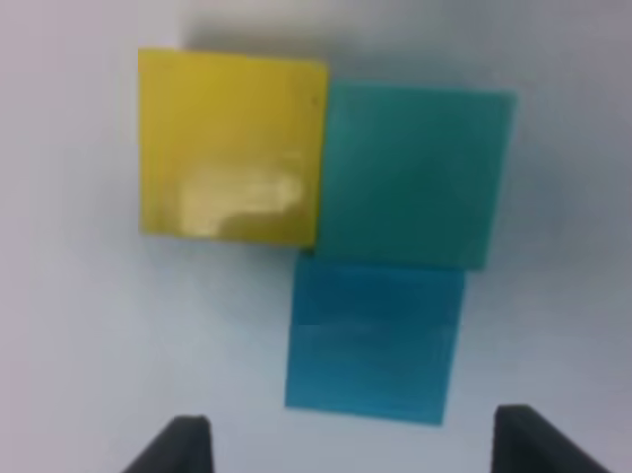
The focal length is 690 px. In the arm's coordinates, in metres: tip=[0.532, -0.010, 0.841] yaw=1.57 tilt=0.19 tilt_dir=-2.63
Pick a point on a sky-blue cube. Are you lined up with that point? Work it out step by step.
Sky-blue cube: pixel (373, 340)
Spot straight below the gripper: (343, 358)
Offset right in the picture ≈ 0.007 m
Offset up in the picture ≈ 0.005 m
Picture right, in the arm's axes = (cos(yaw), sin(yaw)) = (cos(1.57), sin(1.57)) = (0.001, 1.000)
Picture up, in the arm's axes = (-sin(yaw), cos(yaw)) = (-1.000, 0.001)
Move = offset right * picture right + offset up * picture up = 0.007 * (0.001, 1.000) + 0.005 * (-1.000, 0.001) = (-0.005, 0.007) m
New position = tip + move = (0.532, -0.010) + (-0.005, 0.007) = (0.527, -0.003) m
Length of the move = sqrt((-0.005)^2 + 0.007^2) = 0.009 m
Lined up (within 0.02 m)? 0.009 < 0.02, so yes
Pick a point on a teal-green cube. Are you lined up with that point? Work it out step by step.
Teal-green cube: pixel (413, 175)
Spot straight below the gripper: (343, 358)
Offset right in the picture ≈ 0.015 m
Offset up in the picture ≈ 0.043 m
Picture right, in the arm's axes = (cos(yaw), sin(yaw)) = (cos(1.57), sin(1.57)) = (0.001, 1.000)
Picture up, in the arm's axes = (-sin(yaw), cos(yaw)) = (-1.000, 0.001)
Move = offset right * picture right + offset up * picture up = 0.015 * (0.001, 1.000) + 0.043 * (-1.000, 0.001) = (-0.043, 0.015) m
New position = tip + move = (0.532, -0.010) + (-0.043, 0.015) = (0.489, 0.005) m
Length of the move = sqrt((-0.043)^2 + 0.015^2) = 0.046 m
Lined up (within 0.02 m)? 0.046 >= 0.02, so no
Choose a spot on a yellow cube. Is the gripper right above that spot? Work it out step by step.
Yellow cube: pixel (232, 147)
Spot straight below the gripper: (343, 358)
Offset right in the picture ≈ -0.024 m
Offset up in the picture ≈ 0.049 m
Picture right, in the arm's axes = (cos(yaw), sin(yaw)) = (cos(1.57), sin(1.57)) = (0.001, 1.000)
Picture up, in the arm's axes = (-sin(yaw), cos(yaw)) = (-1.000, 0.001)
Move = offset right * picture right + offset up * picture up = -0.024 * (0.001, 1.000) + 0.049 * (-1.000, 0.001) = (-0.049, -0.024) m
New position = tip + move = (0.532, -0.010) + (-0.049, -0.024) = (0.483, -0.034) m
Length of the move = sqrt((-0.049)^2 + (-0.024)^2) = 0.055 m
Lined up (within 0.02 m)? 0.055 >= 0.02, so no
